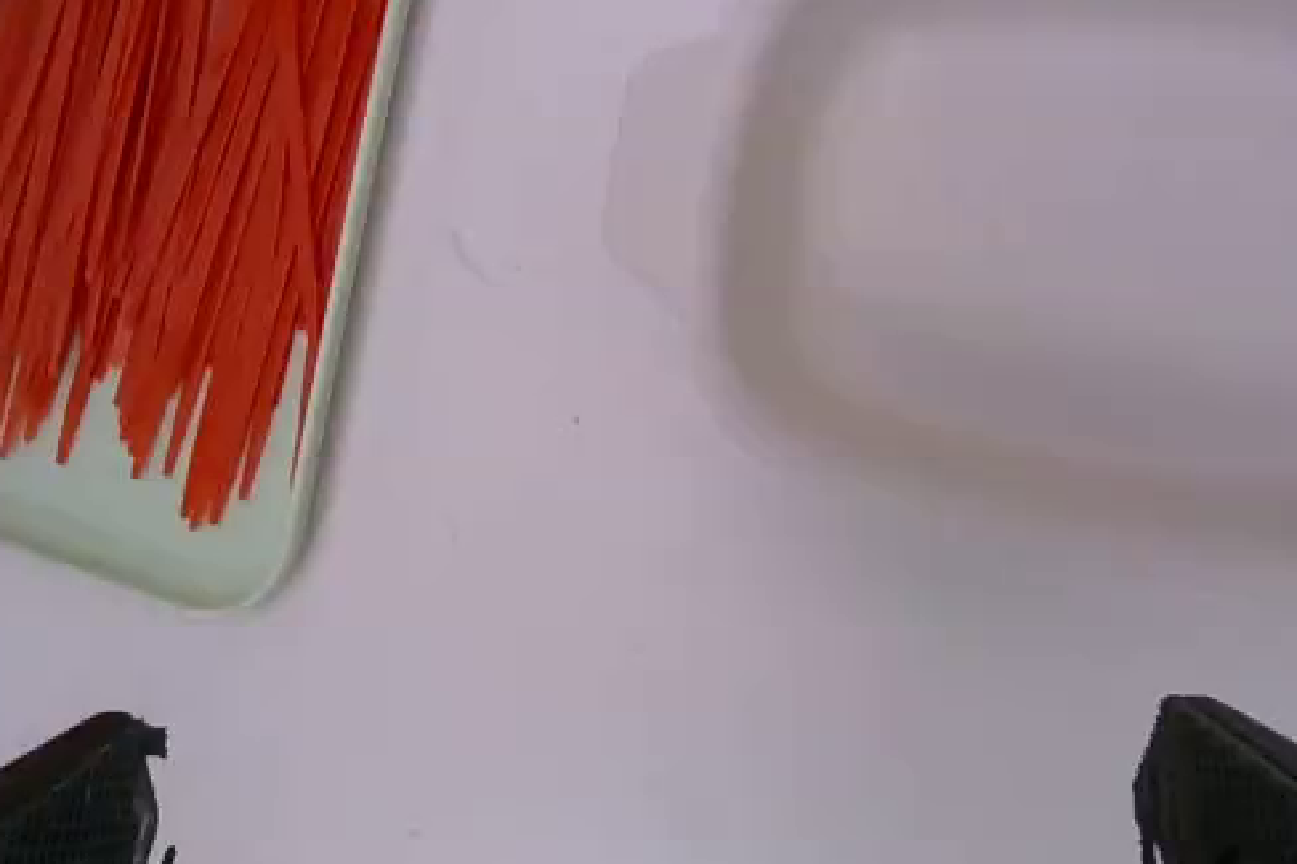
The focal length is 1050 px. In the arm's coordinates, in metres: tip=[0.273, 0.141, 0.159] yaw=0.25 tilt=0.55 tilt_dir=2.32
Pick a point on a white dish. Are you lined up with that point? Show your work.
White dish: at (1122, 214)
Going straight down, the gripper lands at: (859, 529)
Error right in the image ≈ 0.067 m
Error up in the image ≈ 0.081 m
Image right, in the arm's axes = (cos(yaw), sin(yaw)) = (cos(0.25), sin(0.25)) = (0.969, 0.247)
Image up, in the arm's axes = (-sin(yaw), cos(yaw)) = (-0.247, 0.969)
Move = error right × image right + error up × image up = 0.067 × (0.969, 0.247) + 0.081 × (-0.247, 0.969) = (0.045, 0.095) m
Goal = tip + move = (0.273, 0.141) + (0.045, 0.095) = (0.318, 0.236) m
Length of the move = √(0.045² + 0.095²) = 0.105 m
Lined up (within 0.02 m)? 0.105 ≥ 0.02, so no
